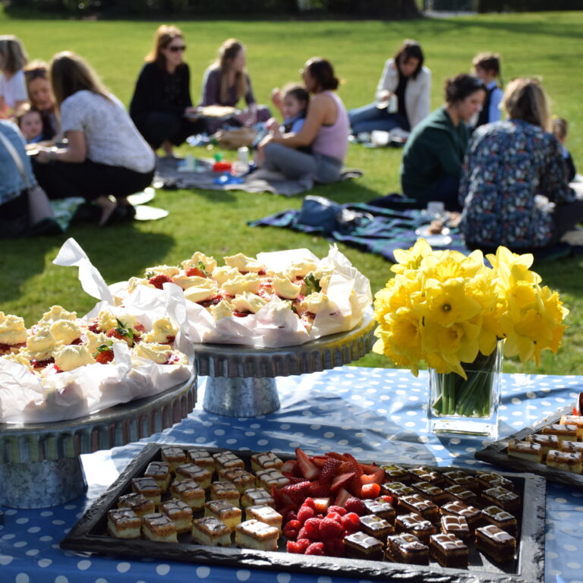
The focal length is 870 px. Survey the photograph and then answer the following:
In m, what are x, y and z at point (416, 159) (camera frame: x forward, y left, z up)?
(6.67, -0.96, 1.01)

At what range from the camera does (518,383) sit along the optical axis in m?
2.96

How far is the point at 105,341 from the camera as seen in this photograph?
2184 mm

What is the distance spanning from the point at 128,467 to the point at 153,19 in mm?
28789

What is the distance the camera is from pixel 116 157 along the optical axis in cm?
642

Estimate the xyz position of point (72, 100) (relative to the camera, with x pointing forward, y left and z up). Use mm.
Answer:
(6004, 1513, 1319)

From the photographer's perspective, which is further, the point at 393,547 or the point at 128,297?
the point at 128,297

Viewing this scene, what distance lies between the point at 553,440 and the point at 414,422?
48 centimetres

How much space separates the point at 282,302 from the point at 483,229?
3.33 m

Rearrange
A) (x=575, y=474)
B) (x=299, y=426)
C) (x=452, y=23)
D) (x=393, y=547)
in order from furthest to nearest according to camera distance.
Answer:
(x=452, y=23)
(x=299, y=426)
(x=575, y=474)
(x=393, y=547)

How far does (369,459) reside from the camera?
2262 millimetres

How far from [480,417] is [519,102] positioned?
3.21 meters

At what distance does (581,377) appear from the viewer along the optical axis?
300cm

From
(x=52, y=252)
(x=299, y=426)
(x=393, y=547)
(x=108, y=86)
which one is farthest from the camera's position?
(x=108, y=86)

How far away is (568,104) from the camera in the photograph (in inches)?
531

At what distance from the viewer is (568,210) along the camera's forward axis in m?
5.67

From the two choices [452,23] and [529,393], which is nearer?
[529,393]

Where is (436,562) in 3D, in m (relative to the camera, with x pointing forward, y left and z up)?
(1.81, -0.30, -0.56)

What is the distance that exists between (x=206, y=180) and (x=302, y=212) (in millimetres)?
1861

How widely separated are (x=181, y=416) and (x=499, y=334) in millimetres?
837

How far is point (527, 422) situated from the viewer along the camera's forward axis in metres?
2.65

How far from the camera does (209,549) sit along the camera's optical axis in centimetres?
181
